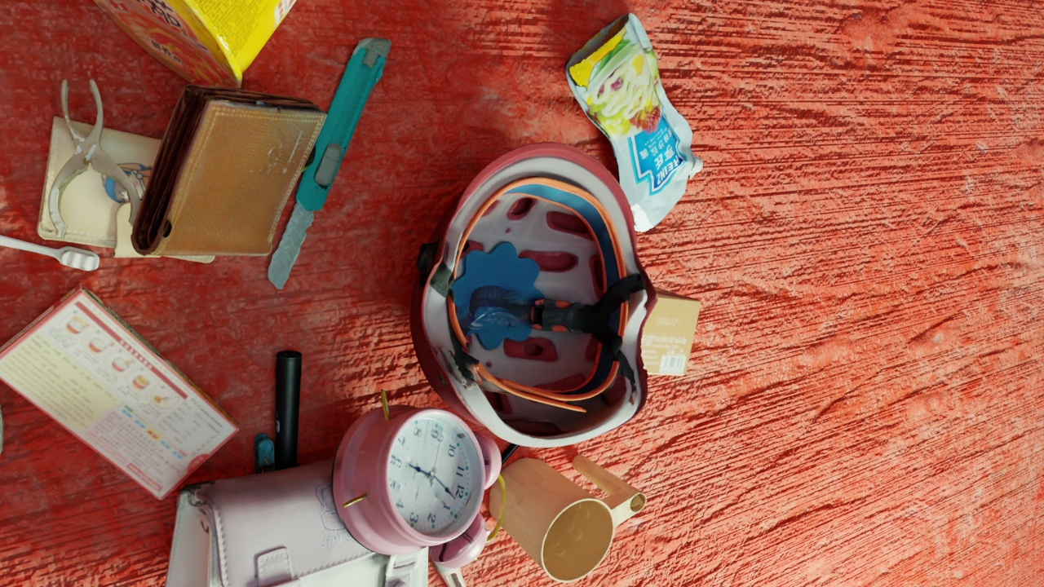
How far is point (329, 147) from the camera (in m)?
0.582
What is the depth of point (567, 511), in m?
0.697
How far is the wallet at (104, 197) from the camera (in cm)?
52.1
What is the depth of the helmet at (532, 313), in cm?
63.7
